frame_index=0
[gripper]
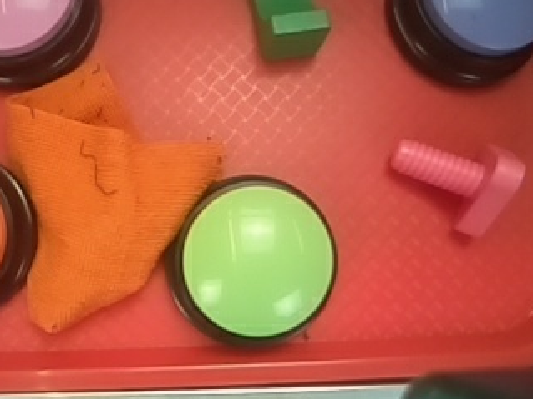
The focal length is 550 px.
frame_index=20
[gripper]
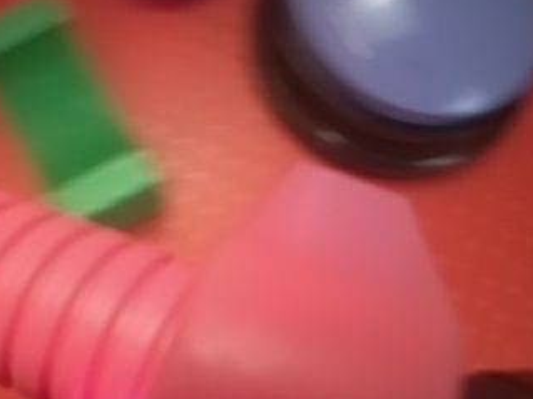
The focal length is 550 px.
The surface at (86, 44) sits 17.5 centimeters from the camera.
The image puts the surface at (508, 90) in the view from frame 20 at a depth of 15.3 centimeters.
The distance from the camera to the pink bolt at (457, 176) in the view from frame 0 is 29.5 centimeters.
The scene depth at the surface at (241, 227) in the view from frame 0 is 26.0 centimeters.
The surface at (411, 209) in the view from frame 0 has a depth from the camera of 31.0 centimeters.
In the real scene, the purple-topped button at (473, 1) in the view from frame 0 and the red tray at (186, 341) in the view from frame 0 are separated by 22.6 centimeters, point to point.
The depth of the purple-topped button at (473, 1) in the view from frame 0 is 29.6 centimeters.
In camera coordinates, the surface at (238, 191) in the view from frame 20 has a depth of 17.1 centimeters.
